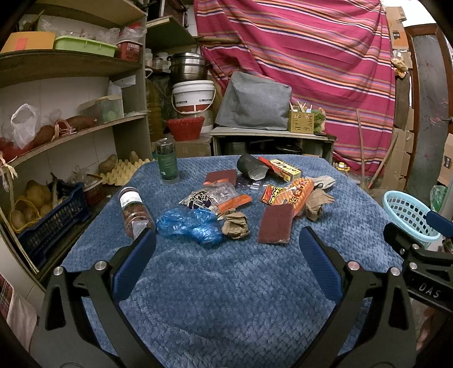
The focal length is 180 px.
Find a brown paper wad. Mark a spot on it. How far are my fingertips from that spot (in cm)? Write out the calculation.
Where the fingertips would meet: pixel (226, 226), depth ≈ 13.1 cm
Brown paper wad: pixel (234, 225), depth ≈ 28.0 cm
Ahead = object depth - fingertip depth = 28.0 - 13.1 = 14.9 cm
Right of the fingertips ≈ 1.4 cm
Down from the fingertips ≈ 3.9 cm
Distance = sqrt(ahead^2 + right^2 + down^2) = sqrt(14.9^2 + 1.4^2 + 3.9^2) = 15.5 cm
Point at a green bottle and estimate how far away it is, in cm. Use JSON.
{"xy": [167, 161], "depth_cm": 46.0}
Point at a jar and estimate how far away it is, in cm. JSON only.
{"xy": [134, 210], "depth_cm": 29.5}
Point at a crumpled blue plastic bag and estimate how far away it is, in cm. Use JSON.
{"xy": [190, 226], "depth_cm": 27.5}
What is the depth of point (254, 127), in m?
1.05
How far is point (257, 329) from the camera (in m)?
0.14
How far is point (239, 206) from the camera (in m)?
0.38
